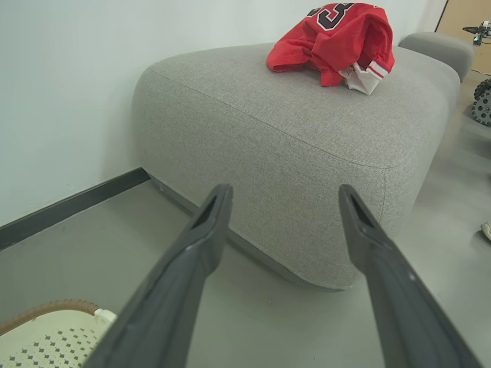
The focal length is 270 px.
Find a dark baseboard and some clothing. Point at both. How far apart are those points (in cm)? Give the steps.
Dark baseboard: pixel (113, 186), depth ≈ 64.2 cm
Clothing: pixel (337, 43), depth ≈ 41.9 cm
Offset across the image ≈ 55.4 cm
Depth offset = 64.2 - 41.9 = 22.3 cm
Straight-line distance = sqrt(offset across the image^2 + depth offset^2) = sqrt(55.4^2 + 22.3^2) = 59.7 cm
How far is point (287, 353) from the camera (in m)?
0.456
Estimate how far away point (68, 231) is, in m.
0.546
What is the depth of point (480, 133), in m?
1.401
